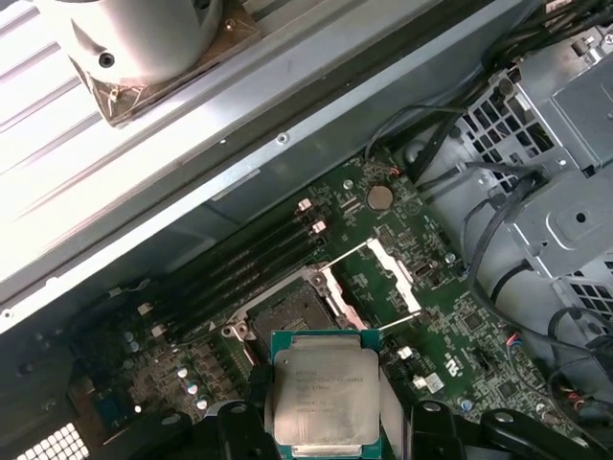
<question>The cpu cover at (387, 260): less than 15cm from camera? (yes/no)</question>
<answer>no</answer>
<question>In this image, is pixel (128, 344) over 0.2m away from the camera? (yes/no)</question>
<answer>yes</answer>
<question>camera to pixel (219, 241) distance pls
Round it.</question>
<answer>Its depth is about 31cm.</answer>
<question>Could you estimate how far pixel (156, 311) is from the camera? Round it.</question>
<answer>Depth: 30cm.</answer>
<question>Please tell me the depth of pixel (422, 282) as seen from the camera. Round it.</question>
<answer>Somewhere near 30cm.</answer>
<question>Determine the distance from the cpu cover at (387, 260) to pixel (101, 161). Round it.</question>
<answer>Close to 27cm.</answer>
